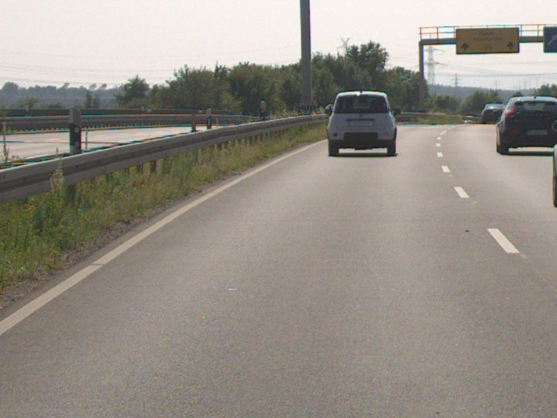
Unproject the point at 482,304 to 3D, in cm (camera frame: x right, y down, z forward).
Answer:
(142, 66, 1709)

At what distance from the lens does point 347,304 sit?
55.8ft

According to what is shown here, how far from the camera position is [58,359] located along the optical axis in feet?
44.5

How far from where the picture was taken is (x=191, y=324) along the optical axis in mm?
15621

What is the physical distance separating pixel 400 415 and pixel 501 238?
1315 cm

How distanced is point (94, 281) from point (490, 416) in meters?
7.95

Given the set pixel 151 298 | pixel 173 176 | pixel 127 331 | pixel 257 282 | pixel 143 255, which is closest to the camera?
pixel 127 331

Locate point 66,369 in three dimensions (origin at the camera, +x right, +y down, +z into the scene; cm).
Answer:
(-112, 84, 1306)

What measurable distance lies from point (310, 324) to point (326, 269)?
450 centimetres

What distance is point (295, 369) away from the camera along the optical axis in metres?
13.1

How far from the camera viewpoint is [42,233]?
76.0ft

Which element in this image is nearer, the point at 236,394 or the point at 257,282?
the point at 236,394

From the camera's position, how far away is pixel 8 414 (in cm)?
1142

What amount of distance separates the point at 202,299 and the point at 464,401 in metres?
5.77

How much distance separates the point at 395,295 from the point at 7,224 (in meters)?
6.10

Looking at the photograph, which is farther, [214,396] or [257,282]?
[257,282]

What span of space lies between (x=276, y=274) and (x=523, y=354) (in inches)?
241

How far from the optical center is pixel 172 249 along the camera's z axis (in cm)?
2284

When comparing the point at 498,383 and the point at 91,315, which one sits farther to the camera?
the point at 91,315

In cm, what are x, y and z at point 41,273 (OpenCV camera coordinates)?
(-189, 51, 1967)

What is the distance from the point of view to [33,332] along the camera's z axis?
49.1 ft

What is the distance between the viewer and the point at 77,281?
62.3 ft

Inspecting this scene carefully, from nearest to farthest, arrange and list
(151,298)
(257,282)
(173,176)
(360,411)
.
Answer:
(360,411)
(151,298)
(257,282)
(173,176)
